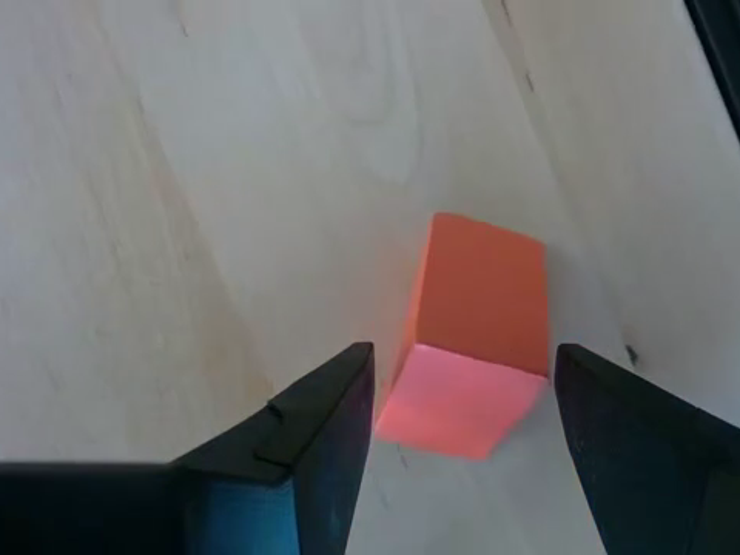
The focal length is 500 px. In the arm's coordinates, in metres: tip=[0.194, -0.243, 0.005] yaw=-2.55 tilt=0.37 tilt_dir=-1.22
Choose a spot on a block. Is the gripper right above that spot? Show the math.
Block: pixel (466, 384)
Where the gripper would land: (473, 368)
Error right in the image ≈ -0.002 m
Error up in the image ≈ -0.002 m
Image right, in the arm's axes = (cos(yaw), sin(yaw)) = (cos(-2.55), sin(-2.55)) = (-0.830, -0.558)
Image up, in the arm's axes = (-sin(yaw), cos(yaw)) = (0.558, -0.830)
Move = error right × image right + error up × image up = -0.002 × (-0.830, -0.558) + (-0.002) × (0.558, -0.830) = (0.001, 0.003) m
Goal = tip + move = (0.194, -0.243) + (0.001, 0.003) = (0.195, -0.240) m
Length of the move = √(0.001² + 0.003²) = 0.003 m
Lined up (within 0.02 m)? 0.003 < 0.02, so yes
